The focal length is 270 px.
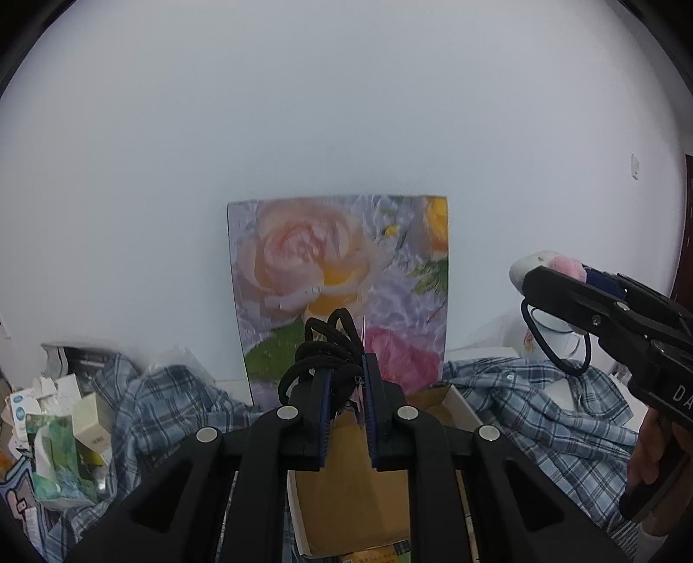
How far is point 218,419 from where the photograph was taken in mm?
284

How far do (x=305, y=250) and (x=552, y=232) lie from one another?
0.52 m

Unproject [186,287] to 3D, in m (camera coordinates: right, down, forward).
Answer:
(-0.235, -0.007, 0.339)

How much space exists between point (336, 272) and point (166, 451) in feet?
1.08

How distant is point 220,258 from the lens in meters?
0.34

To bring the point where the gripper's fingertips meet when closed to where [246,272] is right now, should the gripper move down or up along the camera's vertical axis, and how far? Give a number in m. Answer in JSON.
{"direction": "up", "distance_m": 0.060}

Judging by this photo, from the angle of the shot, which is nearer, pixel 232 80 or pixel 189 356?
pixel 232 80

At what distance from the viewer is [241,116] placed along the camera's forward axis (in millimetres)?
269

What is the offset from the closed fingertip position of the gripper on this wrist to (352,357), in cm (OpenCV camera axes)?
(0.3, -0.7, -1.8)

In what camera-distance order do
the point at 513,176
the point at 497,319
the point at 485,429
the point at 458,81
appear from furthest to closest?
the point at 497,319
the point at 513,176
the point at 458,81
the point at 485,429

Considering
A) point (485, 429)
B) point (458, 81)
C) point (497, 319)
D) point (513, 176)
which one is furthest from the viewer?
point (497, 319)

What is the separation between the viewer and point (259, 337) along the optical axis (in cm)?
33.9

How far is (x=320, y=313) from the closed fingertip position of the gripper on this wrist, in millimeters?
217

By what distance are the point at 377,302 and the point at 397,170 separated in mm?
186

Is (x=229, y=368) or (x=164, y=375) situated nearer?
(x=164, y=375)

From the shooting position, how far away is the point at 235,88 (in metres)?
0.25

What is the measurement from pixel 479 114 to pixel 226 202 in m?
0.41

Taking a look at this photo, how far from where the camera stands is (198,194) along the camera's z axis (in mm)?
296

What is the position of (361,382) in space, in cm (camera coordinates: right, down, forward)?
(0.6, 3.7, 10.5)

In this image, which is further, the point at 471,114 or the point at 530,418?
the point at 471,114

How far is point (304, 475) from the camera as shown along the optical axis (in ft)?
0.85

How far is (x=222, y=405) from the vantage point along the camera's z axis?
334 millimetres

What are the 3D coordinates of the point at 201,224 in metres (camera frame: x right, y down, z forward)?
(-0.196, -0.091, 0.312)

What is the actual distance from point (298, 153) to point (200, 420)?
36.8cm

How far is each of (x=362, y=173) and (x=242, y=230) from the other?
17.3 cm

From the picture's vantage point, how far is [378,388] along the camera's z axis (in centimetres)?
8.9

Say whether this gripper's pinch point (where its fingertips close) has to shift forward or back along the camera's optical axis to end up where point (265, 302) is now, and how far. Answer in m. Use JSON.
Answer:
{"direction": "forward", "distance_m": 0.202}
